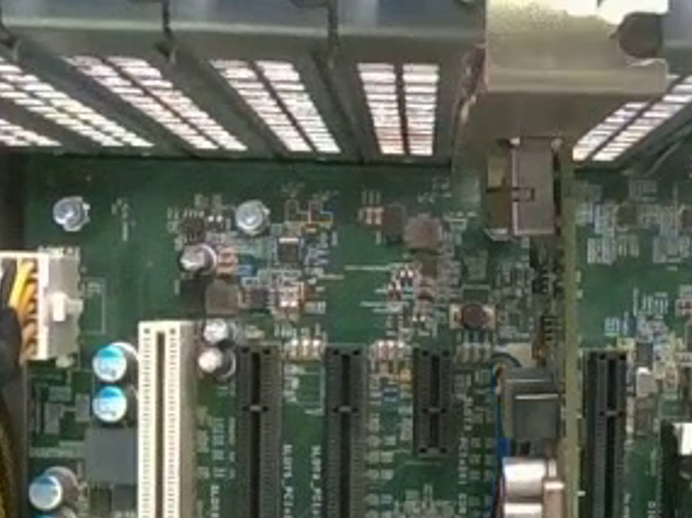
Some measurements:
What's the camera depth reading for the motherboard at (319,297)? about 9.1 inches
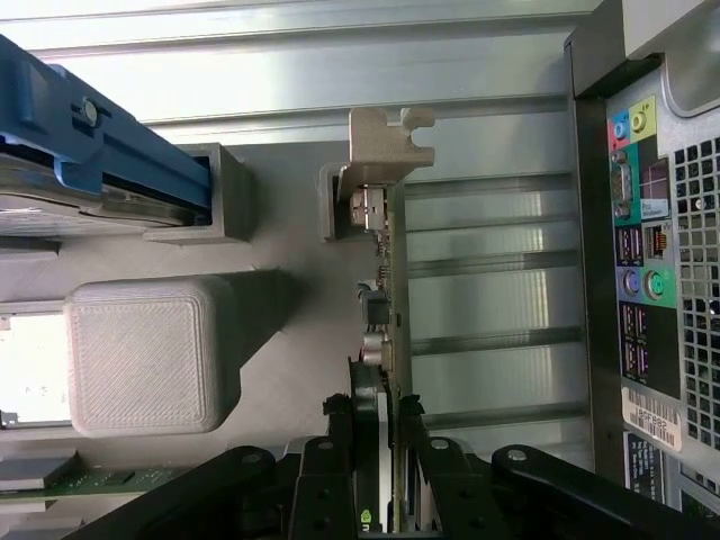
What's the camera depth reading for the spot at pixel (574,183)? about 8.4 inches
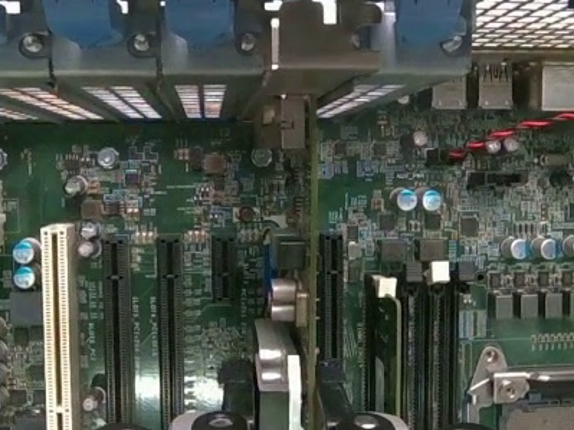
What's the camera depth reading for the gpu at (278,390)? about 5.6 inches
